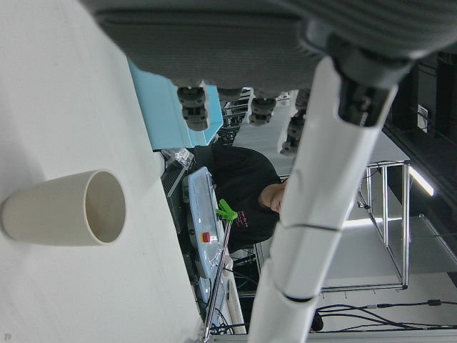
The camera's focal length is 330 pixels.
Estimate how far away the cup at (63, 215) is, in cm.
32.5
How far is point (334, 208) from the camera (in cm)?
8.5
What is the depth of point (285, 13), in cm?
7.1
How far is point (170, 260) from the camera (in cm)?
73.1
